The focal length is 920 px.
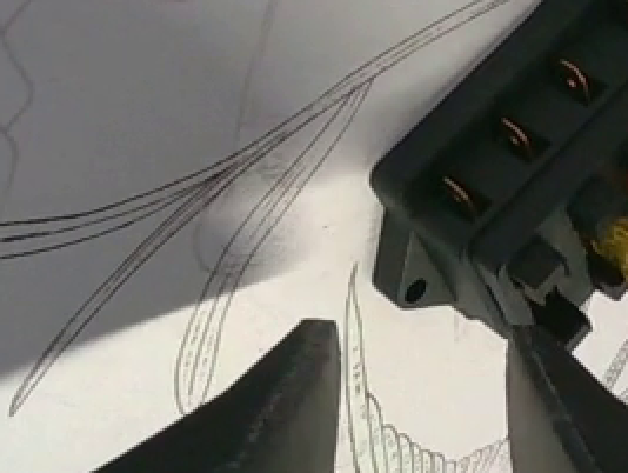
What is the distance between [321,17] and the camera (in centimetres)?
13.7

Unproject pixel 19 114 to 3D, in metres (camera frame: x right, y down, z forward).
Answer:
(-0.035, -0.015, 0.117)

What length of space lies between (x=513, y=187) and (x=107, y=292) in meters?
0.068

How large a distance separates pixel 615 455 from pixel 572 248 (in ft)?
0.250

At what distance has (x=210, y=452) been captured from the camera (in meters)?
0.092

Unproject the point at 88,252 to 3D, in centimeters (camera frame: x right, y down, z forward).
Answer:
(-3.1, 0.2, 13.5)

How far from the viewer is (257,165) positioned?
14.5 cm

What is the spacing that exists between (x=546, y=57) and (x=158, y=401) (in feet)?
0.296

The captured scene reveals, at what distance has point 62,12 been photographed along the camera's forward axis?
0.113 meters

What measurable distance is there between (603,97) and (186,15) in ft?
0.247

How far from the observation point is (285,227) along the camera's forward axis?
15.6cm

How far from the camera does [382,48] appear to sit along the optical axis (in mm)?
147

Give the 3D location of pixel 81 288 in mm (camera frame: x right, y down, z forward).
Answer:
(-33, 7, 137)

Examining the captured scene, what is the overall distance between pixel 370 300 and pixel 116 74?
0.077 meters

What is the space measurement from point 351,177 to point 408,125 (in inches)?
0.54

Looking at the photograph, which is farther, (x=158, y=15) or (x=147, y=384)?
(x=147, y=384)

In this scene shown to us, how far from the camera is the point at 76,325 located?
140 millimetres

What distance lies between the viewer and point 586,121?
0.512ft

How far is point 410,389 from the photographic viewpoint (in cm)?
20.9
